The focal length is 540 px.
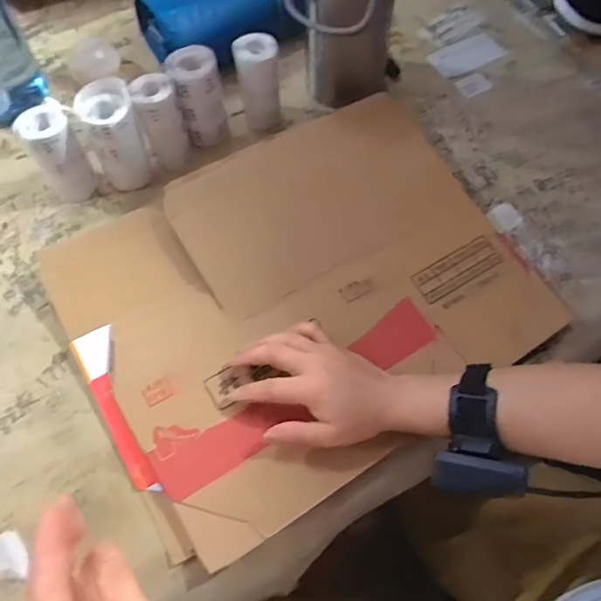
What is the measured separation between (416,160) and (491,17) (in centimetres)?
42.8

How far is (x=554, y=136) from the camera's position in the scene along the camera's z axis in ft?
2.280

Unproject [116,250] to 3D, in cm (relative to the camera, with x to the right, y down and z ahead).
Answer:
(-19.3, -5.3, 56.6)

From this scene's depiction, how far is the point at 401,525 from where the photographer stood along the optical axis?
691 mm

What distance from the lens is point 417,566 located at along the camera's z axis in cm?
68.4

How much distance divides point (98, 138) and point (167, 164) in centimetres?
9.7

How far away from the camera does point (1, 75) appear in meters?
0.659

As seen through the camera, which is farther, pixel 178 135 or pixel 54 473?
pixel 178 135

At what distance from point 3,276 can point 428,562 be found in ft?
1.979

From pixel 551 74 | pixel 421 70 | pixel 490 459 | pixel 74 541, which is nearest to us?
pixel 74 541

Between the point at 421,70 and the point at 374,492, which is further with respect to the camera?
the point at 421,70

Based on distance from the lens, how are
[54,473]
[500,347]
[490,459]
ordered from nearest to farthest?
1. [490,459]
2. [54,473]
3. [500,347]

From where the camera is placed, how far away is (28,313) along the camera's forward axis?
55.1 centimetres

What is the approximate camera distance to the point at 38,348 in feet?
1.754

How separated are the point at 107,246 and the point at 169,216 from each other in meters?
0.077

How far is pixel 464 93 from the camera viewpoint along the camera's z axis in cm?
69.1

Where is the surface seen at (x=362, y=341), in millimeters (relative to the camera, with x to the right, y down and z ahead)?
(63, 42, 551)

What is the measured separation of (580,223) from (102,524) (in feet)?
2.012

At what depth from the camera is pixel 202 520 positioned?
1.481 feet

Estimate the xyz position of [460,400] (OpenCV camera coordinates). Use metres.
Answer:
(0.129, 0.080, 0.434)

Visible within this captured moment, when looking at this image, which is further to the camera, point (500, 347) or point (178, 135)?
point (178, 135)

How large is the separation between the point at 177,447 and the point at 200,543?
8.2 cm

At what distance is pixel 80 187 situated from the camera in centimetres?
60.5
